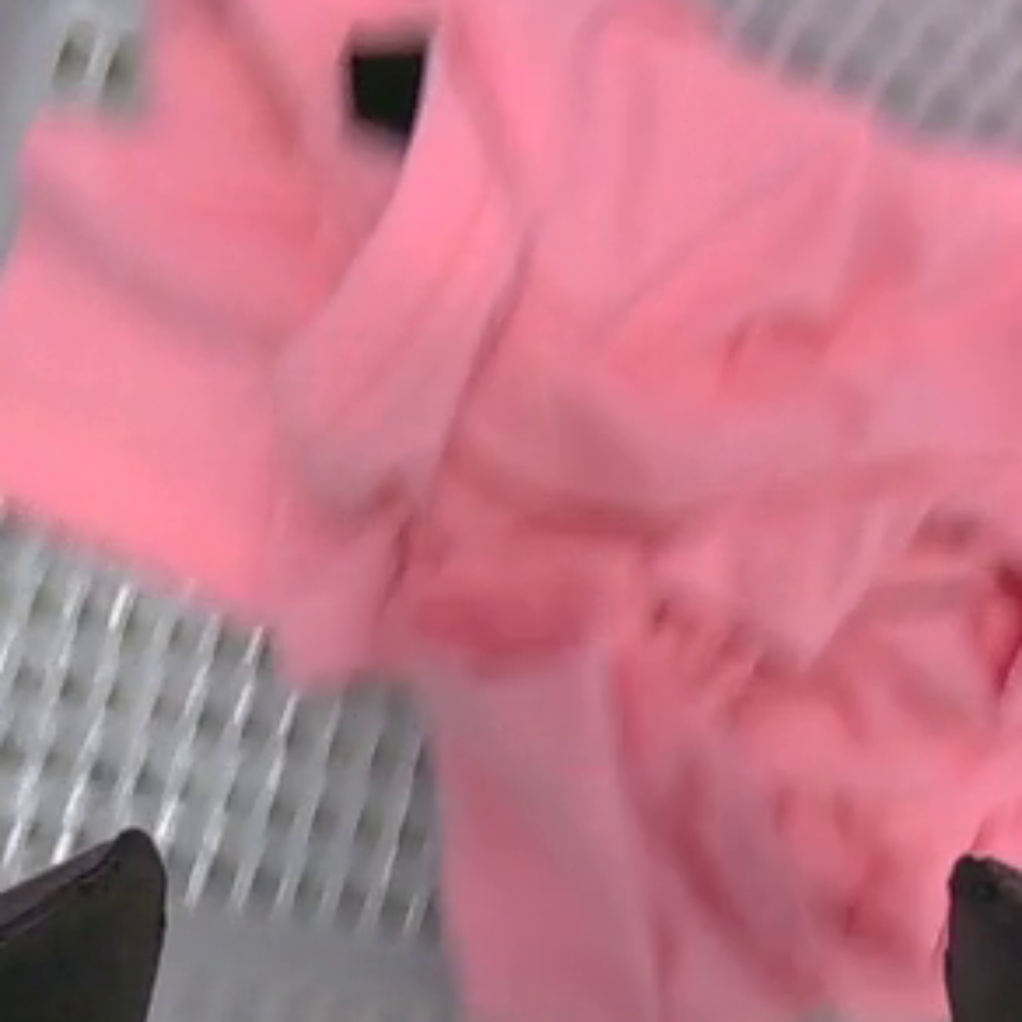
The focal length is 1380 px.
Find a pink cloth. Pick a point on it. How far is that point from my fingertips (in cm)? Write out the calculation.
Where the fingertips would meet: at (549, 882), depth ≈ 14.9 cm
Pink cloth: at (698, 421), depth ≈ 25.8 cm
Ahead = object depth − fingertip depth = 25.8 − 14.9 = 10.9 cm
Right of the fingertips ≈ 2.4 cm
Down from the fingertips ≈ -7.4 cm
Distance = √(ahead² + right² + down²) = √(10.9² + 2.4² + (-7.4)²) = 13.4 cm
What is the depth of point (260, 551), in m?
0.281
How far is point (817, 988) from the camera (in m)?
0.287
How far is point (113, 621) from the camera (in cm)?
29.1
